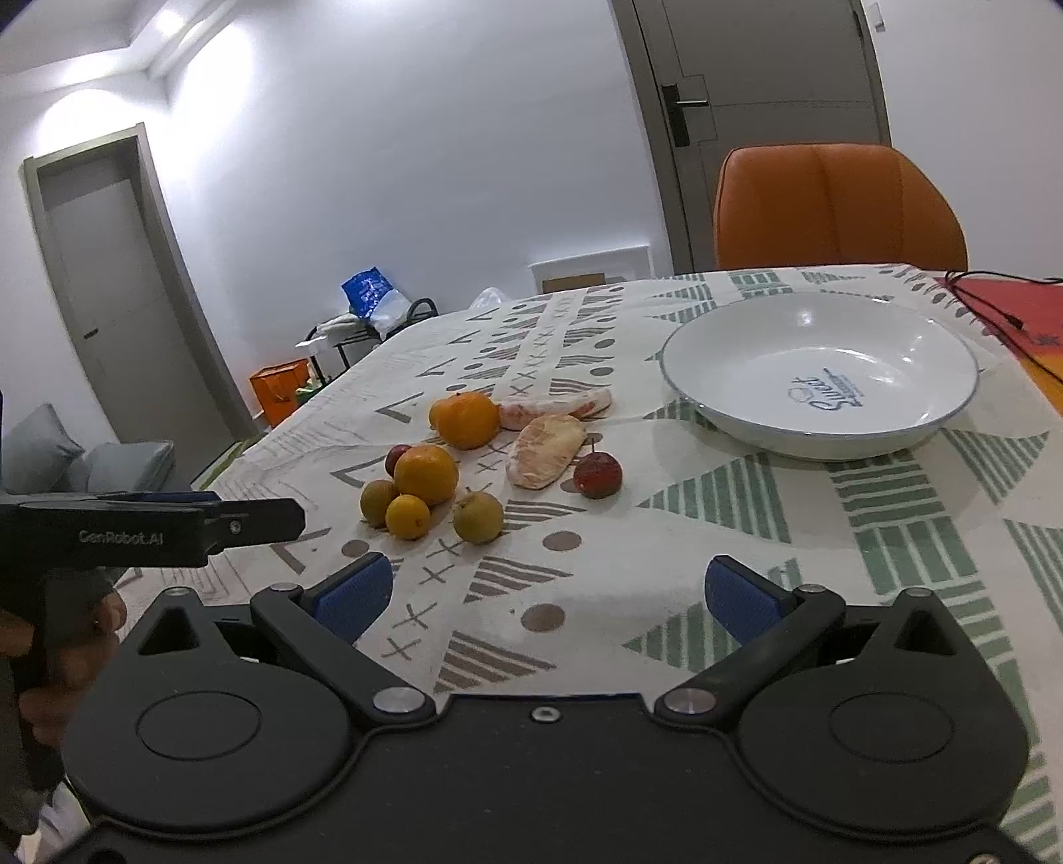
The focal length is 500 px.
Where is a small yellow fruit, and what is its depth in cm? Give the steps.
Pixel: (407, 517)
Edges: (407, 494), (407, 540)
Apparent size = 540 - 494 = 46 px
Physical size ≈ 2.5 cm
Depth = focal length × physical size / apparent size = 500 × 2.5 / 46 = 27.2 cm
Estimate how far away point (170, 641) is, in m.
0.07
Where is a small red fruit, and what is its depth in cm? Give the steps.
Pixel: (599, 475)
Edges: (573, 475), (622, 475)
Apparent size = 622 - 573 = 49 px
Physical size ≈ 2.6 cm
Depth = focal length × physical size / apparent size = 500 × 2.6 / 49 = 26.5 cm
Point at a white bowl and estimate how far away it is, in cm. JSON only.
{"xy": [806, 376], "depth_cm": 30.4}
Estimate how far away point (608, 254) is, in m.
1.71
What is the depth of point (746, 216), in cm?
68.5
